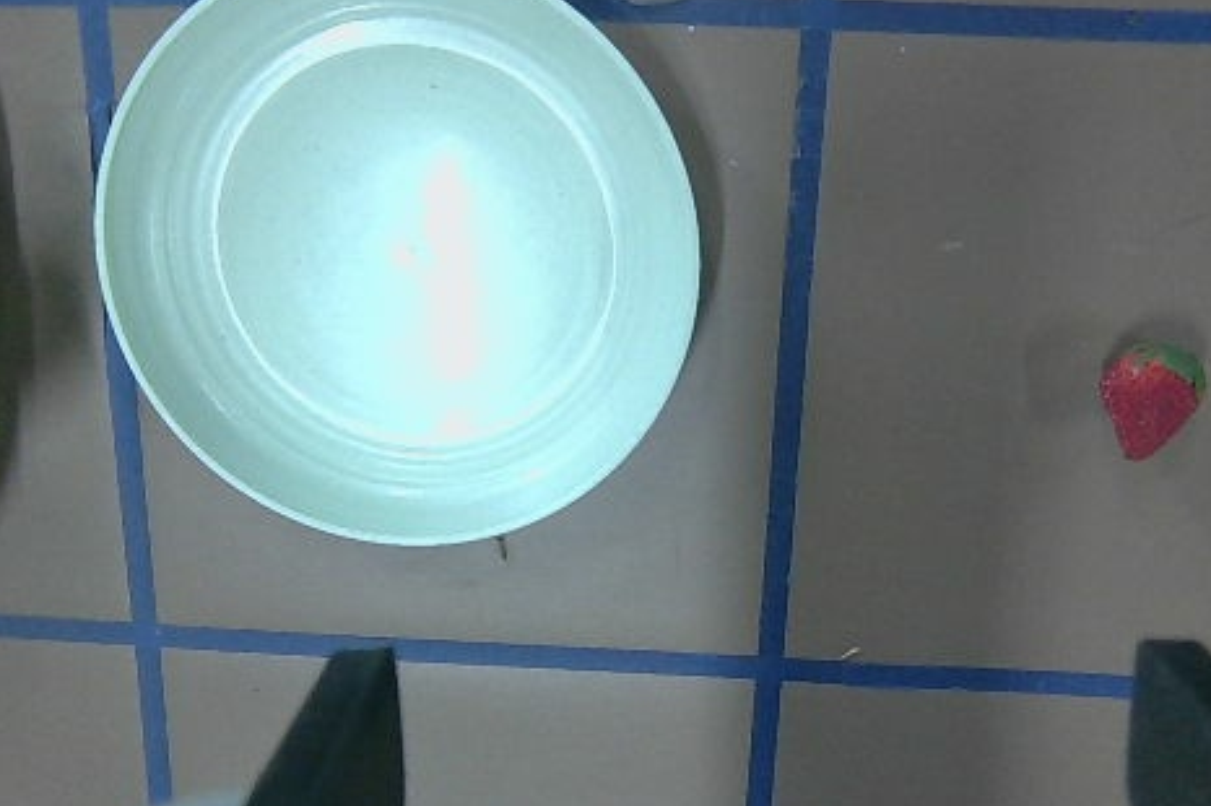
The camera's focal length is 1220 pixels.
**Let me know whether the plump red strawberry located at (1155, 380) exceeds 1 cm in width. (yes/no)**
Yes.

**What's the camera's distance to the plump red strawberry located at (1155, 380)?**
Roughly 39.5 cm.

